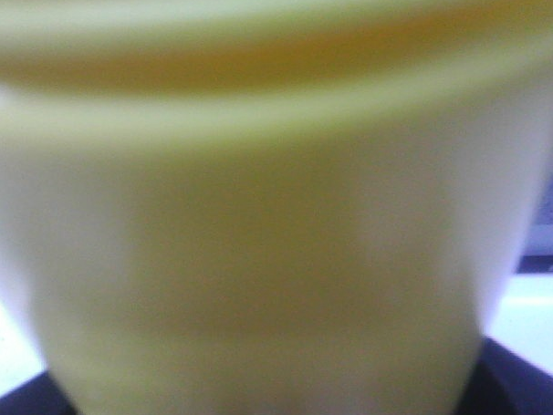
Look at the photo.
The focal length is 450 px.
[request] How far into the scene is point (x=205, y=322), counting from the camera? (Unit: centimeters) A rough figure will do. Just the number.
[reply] 15
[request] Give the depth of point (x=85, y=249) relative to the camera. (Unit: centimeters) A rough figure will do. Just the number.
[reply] 16
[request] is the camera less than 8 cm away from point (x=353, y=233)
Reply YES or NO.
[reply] NO
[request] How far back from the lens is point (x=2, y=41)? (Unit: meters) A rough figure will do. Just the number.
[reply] 0.21
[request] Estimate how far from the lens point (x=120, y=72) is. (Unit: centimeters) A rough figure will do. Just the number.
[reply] 20
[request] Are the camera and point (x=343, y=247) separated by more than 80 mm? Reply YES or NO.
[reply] YES
